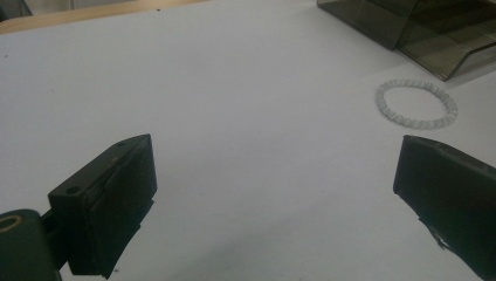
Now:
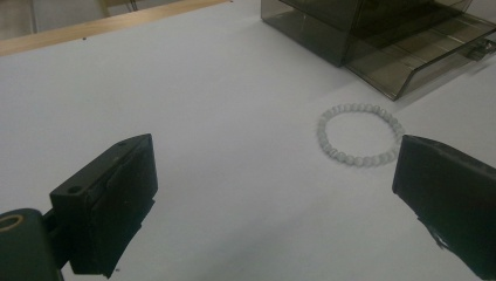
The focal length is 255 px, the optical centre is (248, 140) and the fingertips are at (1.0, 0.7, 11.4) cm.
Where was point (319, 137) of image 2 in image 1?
[378, 103]
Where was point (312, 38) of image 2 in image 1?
[368, 23]
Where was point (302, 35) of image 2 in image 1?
[358, 20]
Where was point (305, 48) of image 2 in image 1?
[360, 32]
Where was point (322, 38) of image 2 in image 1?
[378, 22]
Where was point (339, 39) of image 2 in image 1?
[397, 23]
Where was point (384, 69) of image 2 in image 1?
[436, 54]
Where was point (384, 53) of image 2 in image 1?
[442, 37]
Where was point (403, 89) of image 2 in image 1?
[453, 72]
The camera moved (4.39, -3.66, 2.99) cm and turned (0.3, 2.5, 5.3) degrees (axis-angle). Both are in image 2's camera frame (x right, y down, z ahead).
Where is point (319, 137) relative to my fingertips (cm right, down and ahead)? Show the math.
Match in image 1: (378, 103)
Lens distortion: small
With the camera's turn undone = (378, 103) rotated by (-0.3, -2.5, -5.3) degrees = (360, 94)
Disparity in y = 94 - 137 = -43 px
Pixels from centre = 94 - 140 = -46 px
Depth = (focal length * move down - pixels from centre * move ahead) / disparity = (255 * (-3.66) - (-46) * 2.99) / (-43) = (-933.3 - (-137.54)) / (-43) = -795.76 / (-43) = 18.5 cm
Right of the camera = (x - centre x) * depth / focal length = (319 - 248) * 18.5 / 255 = 5.2 cm
Down from the camera = (y - centre y) * depth / focal length = (137 - 140) * 18.5 / 255 = -0.2 cm
Offset = (right, down, depth) - fingertips = (5.2, -0.2, 18.5) - (1.0, 0.7, 11.4) = (4.2, -0.9, 7.1) cm
If I closed now, would that point be between the fingertips? no
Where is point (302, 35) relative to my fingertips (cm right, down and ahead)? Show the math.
Match in image 1: (358, 20)
Lens distortion: small
With the camera's turn undone = (358, 20) rotated by (-0.3, -2.5, -5.3) degrees = (334, 15)
Disparity in x = 334 - 302 = 32 px
Pixels from centre = 334 - 248 = 86 px
Depth = (focal length * move right - pixels from centre * move ahead) / disparity = (255 * 4.39 - 86 * 2.99) / 32 = (1119.45 - 257.14) / 32 = 862.31 / 32 = 26.9 cm
Right of the camera = (x - centre x) * depth / focal length = (302 - 248) * 26.9 / 255 = 5.7 cm
Down from the camera = (y - centre y) * depth / focal length = (35 - 140) * 26.9 / 255 = -11.1 cm
Offset = (right, down, depth) - fingertips = (5.7, -11.1, 26.9) - (1.0, 0.7, 11.4) = (4.7, -11.8, 15.5) cm
If I closed now, would that point be between the fingertips? no
